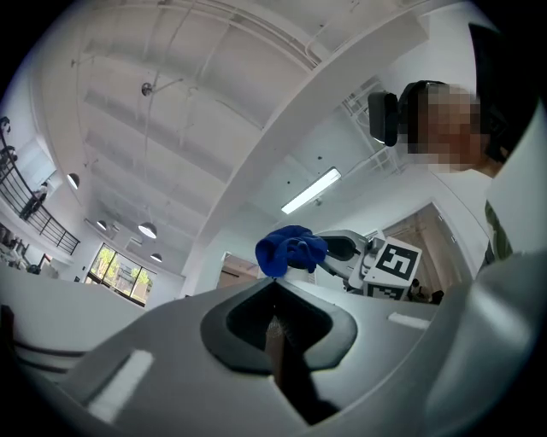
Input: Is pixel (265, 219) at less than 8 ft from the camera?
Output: no
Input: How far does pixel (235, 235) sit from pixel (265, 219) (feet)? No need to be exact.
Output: 3
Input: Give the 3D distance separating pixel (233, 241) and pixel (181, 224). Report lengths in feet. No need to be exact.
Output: 8
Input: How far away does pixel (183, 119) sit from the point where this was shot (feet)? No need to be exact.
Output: 6
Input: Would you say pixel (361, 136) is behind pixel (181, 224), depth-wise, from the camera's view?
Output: no
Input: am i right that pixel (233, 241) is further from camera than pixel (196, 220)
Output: no
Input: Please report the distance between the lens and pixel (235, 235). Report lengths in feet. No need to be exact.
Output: 10
